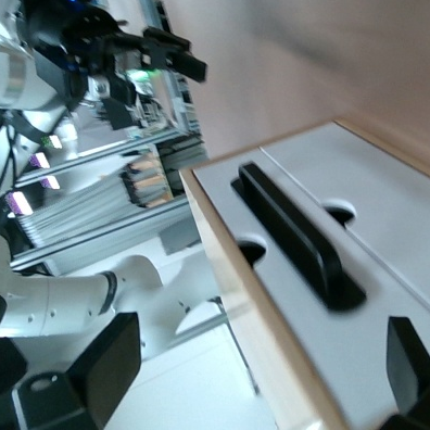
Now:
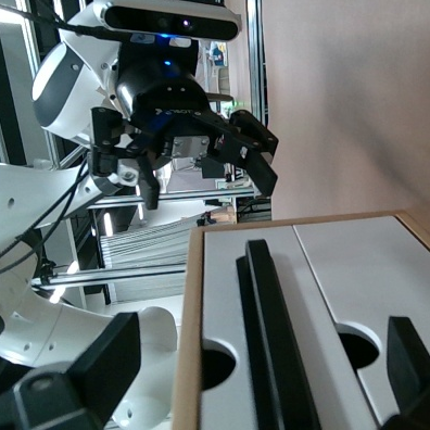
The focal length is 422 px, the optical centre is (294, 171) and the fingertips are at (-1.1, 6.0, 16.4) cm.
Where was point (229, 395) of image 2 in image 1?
[272, 263]
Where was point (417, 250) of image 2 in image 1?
[358, 142]
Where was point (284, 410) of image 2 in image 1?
[319, 249]
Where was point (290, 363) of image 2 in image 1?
[308, 229]
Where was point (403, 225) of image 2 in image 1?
[342, 127]
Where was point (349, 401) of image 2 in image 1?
[347, 244]
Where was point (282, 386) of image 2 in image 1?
[313, 237]
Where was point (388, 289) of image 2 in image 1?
[347, 173]
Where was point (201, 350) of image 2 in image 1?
[238, 246]
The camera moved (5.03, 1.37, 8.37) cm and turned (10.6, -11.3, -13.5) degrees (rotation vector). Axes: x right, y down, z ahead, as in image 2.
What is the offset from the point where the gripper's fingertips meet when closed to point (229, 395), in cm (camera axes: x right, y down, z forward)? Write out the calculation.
Same point in image 1: (272, 263)
Lens distortion: small
Corrected for the turn = (272, 263) rotated by (-10.6, 11.3, 13.5) degrees = (324, 351)
Disparity in x = 324 - 229 = 95 px
Pixels from centre = 324 - 294 = 30 px
Depth = (focal length * move right - pixels from centre * move ahead) / disparity = (422 * 5.03 - 30 * 8.37) / 95 = (2122.66 - 251.1) / 95 = 1871.56 / 95 = 19.7 cm
Right of the camera: about -3.1 cm
Down from the camera: about 10.6 cm
Offset = (right, down, depth) - fingertips = (-3.1, 10.6, 19.7) - (-1.1, 6.0, 16.4) = (-2.0, 4.6, 3.3) cm
Between the fingers? no
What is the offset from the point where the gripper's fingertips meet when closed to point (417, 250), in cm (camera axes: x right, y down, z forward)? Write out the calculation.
Same point in image 1: (358, 142)
Lens distortion: small
Corrected for the turn = (358, 142) rotated by (-10.6, 11.3, 13.5) degrees = (443, 247)
Disparity in x = 443 - 417 = 26 px
Pixels from centre = 443 - 294 = 149 px
Depth = (focal length * move right - pixels from centre * move ahead) / disparity = (422 * 5.03 - 149 * 8.37) / 26 = (2122.66 - 1247.13) / 26 = 875.53 / 26 = 33.7 cm
Right of the camera = (x - centre x) * depth / focal length = (417 - 294) * 33.7 / 422 = 9.8 cm
Down from the camera = (y - centre y) * depth / focal length = (250 - 171) * 33.7 / 422 = 6.3 cm
Offset = (right, down, depth) - fingertips = (9.8, 6.3, 33.7) - (-1.1, 6.0, 16.4) = (10.9, 0.3, 17.3) cm
Between the fingers? no
